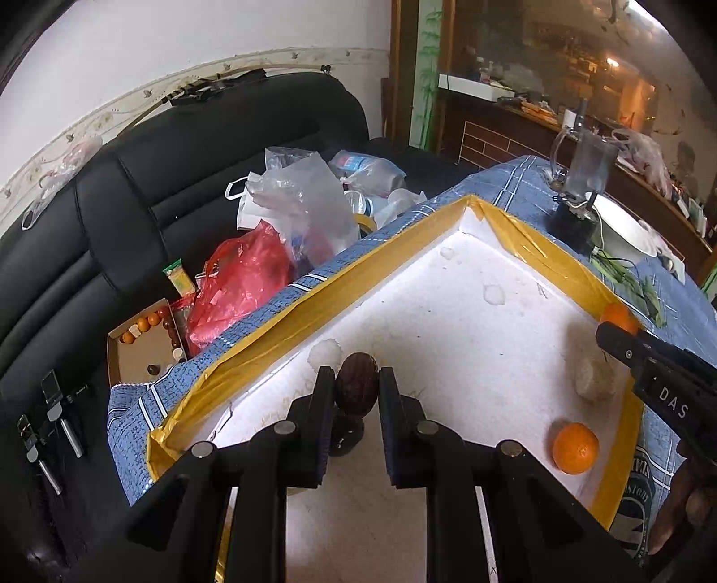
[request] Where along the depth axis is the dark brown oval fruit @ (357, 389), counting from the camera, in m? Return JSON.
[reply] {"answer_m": 0.112}
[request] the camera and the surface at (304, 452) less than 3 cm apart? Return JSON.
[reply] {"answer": false}
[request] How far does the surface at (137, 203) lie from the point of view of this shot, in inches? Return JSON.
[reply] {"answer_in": 20.1}
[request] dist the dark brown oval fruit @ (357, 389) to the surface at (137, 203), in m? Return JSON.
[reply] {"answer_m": 0.745}
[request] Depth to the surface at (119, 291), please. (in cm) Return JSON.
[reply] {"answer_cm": 52.7}
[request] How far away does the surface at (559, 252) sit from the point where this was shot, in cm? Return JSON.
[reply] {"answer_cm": 20.0}
